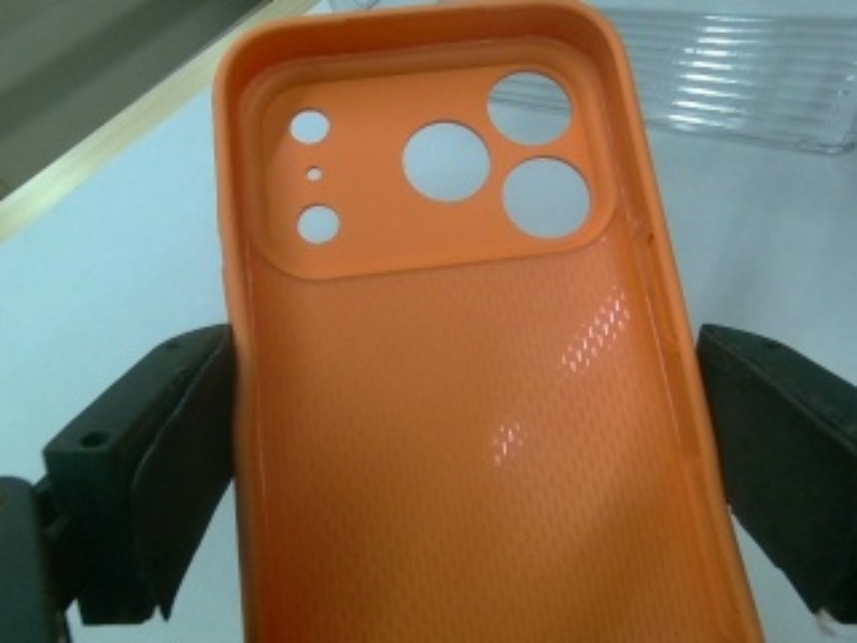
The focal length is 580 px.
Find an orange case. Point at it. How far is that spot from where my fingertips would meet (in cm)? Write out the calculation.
Where the fingertips would meet: pixel (457, 360), depth: about 11.4 cm
Orange case: pixel (480, 491), depth: about 8.7 cm
Forward = object depth - fingertip depth = 8.7 - 11.4 = -2.7 cm
Right of the fingertips: about 0.1 cm
Down from the fingertips: about 1.8 cm
Straight-line distance = sqrt(forward^2 + right^2 + down^2) = sqrt((-2.7)^2 + 0.1^2 + 1.8^2) = 3.2 cm
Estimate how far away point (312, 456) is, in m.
0.088
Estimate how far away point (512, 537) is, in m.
0.086
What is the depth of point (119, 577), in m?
0.063
